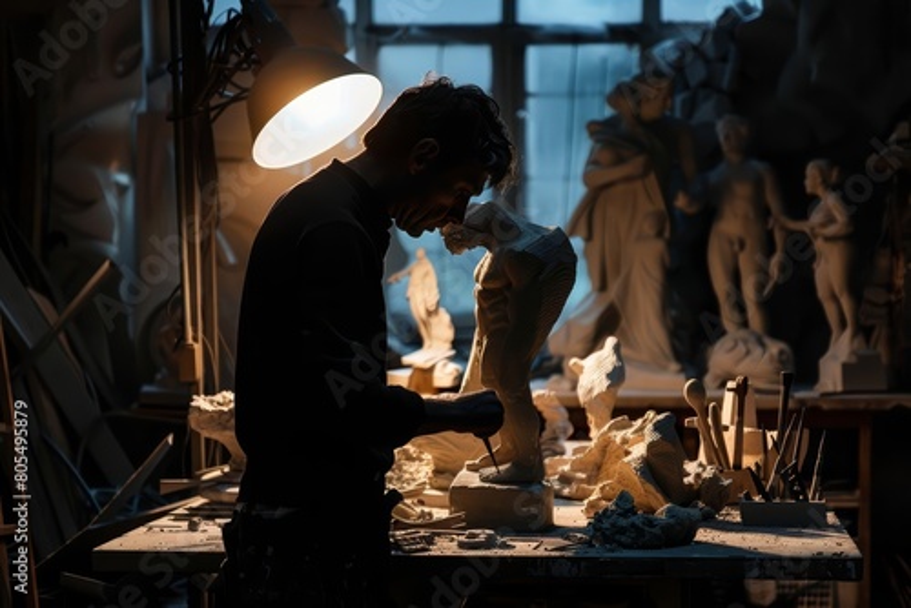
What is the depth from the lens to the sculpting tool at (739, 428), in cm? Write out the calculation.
Edges: (742, 376), (735, 468)
Real size parallel to the image plane ~ 26.4 cm
Size in the image = sqrt((742 - 735)**2 + (468 - 376)**2) = 92 px
Focal length ~ 1470 px
Distance from the camera = focal length * real size / size in the image = 1470 * 26.4 / 92 = 421.8 cm
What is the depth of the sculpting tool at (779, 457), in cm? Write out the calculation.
Edges: (795, 413), (770, 492)
Real size parallel to the image plane ~ 22.3 cm
Size in the image = sqrt((795 - 770)**2 + (492 - 413)**2) = 83 px
Distance from the camera = focal length * real size / size in the image = 1470 * 22.3 / 83 = 395.0 cm
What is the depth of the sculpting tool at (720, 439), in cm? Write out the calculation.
Edges: (712, 402), (724, 469)
Real size parallel to the image plane ~ 19.2 cm
Size in the image = sqrt((724 - 712)**2 + (469 - 402)**2) = 68 px
Distance from the camera = focal length * real size / size in the image = 1470 * 19.2 / 68 = 415.1 cm
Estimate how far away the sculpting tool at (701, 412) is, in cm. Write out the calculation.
Edges: (691, 378), (711, 463)
Real size parallel to the image plane ~ 24.8 cm
Size in the image = sqrt((711 - 691)**2 + (463 - 378)**2) = 87 px
Distance from the camera = focal length * real size / size in the image = 1470 * 24.8 / 87 = 419.0 cm
